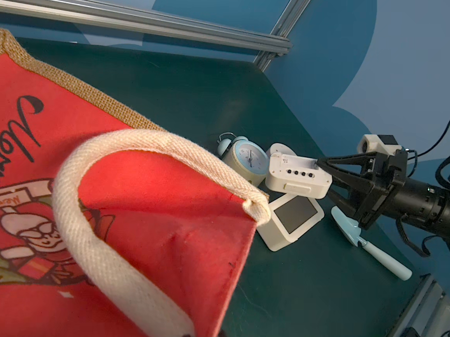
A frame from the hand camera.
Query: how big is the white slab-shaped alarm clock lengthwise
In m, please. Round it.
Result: 0.09
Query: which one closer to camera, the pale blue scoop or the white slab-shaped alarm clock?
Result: white slab-shaped alarm clock
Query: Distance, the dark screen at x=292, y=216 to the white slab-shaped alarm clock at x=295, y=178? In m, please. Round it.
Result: 0.10
